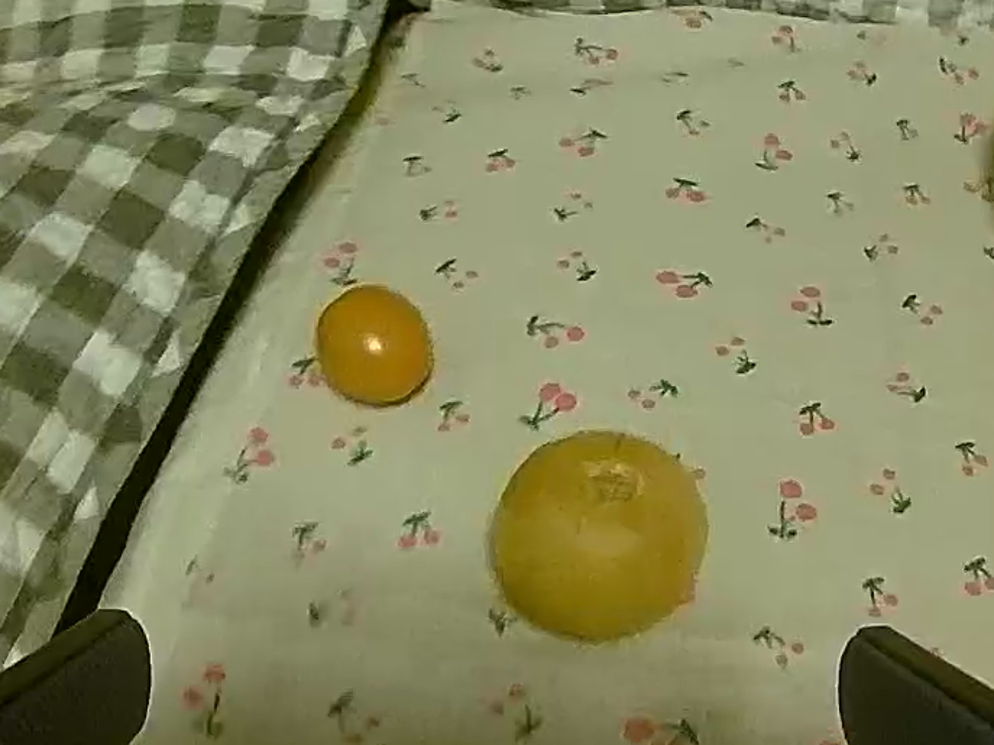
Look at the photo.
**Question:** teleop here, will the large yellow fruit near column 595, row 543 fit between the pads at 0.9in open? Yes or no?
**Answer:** no

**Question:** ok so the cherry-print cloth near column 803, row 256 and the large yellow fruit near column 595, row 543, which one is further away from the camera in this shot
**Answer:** the cherry-print cloth

